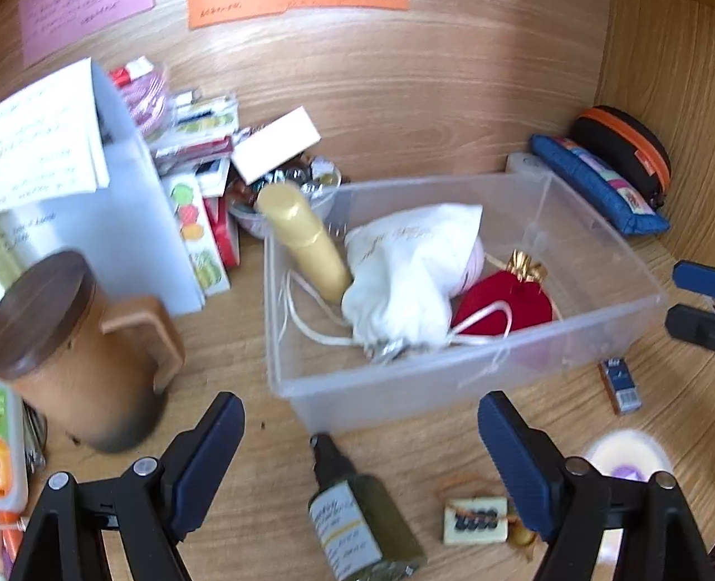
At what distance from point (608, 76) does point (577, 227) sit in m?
0.320

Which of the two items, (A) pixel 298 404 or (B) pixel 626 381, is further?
(B) pixel 626 381

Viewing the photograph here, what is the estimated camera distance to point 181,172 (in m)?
0.212

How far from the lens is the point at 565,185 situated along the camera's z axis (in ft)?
0.849

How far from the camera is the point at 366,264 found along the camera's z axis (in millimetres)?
230

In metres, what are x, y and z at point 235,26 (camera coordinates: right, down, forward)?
(-0.111, -0.242, 0.228)

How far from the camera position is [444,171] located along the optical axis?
410mm

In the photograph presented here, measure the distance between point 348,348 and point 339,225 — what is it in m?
0.100

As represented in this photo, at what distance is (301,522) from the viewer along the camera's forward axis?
0.157 m

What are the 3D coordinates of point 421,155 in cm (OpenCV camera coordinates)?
(7.7, -16.4, 38.6)

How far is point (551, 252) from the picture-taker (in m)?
0.297

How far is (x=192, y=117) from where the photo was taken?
0.217m

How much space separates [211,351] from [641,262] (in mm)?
331

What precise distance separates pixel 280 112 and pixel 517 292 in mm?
275

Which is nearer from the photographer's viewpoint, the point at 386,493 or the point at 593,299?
the point at 386,493

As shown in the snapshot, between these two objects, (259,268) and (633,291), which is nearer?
(633,291)

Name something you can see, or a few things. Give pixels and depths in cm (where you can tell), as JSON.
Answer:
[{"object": "white file holder", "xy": [128, 235], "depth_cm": 21.0}, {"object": "white drawstring pouch", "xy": [407, 268], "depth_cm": 18.5}, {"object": "small beaded card", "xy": [475, 518], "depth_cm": 13.9}, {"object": "clear plastic bin", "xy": [473, 374]}, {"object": "gold bottle", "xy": [305, 245], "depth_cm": 20.2}, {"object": "red velvet pouch", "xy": [512, 301], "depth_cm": 23.4}]

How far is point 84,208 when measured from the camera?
0.181 metres
